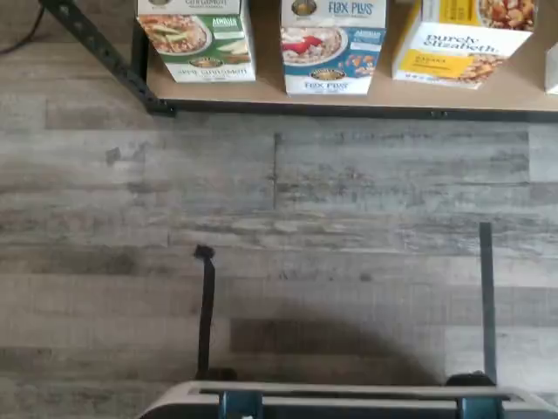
- range to the spot at pixel (493,179) (centimeters): 88
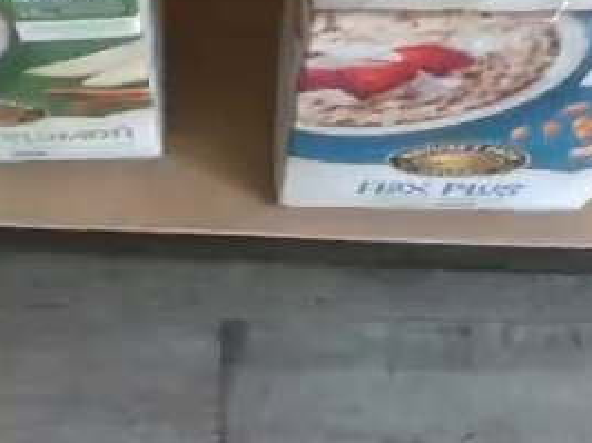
- range to the spot at pixel (94,47) (centimeters): 42
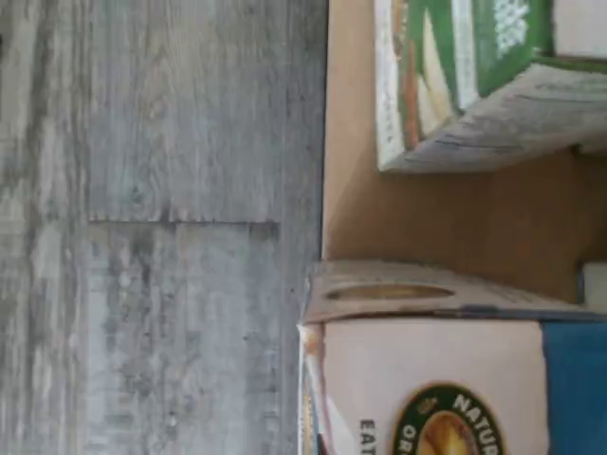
- range to the spot at pixel (246,325) (centimeters): 40
